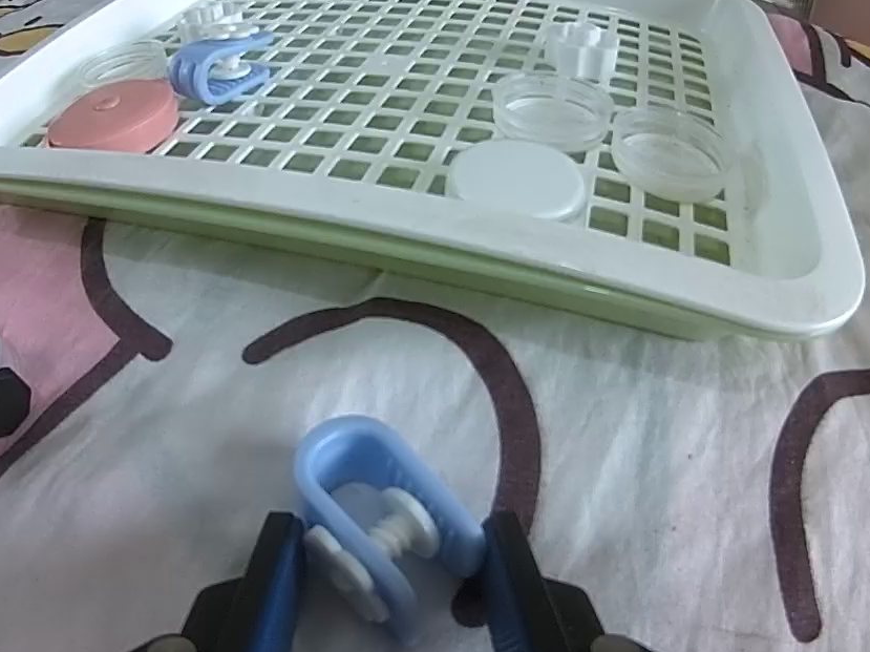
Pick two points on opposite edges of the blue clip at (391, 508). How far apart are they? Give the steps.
Actual span ≈ 2.8 cm
Opposite edges: (322, 572), (431, 472)
Span in pixels = √((431 - 322)² + (572 - 472)²) = 148 px
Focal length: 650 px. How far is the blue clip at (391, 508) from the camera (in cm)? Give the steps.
Distance = focal length × actual span / span in pixels = 650 × 2.8 / 148 = 12.3 cm
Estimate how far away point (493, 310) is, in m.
0.158
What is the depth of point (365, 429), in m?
0.124
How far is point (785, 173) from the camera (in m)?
0.157
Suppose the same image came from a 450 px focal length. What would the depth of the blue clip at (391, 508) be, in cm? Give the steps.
Distance = focal length × actual span / span in pixels = 450 × 2.8 / 148 = 8.5 cm
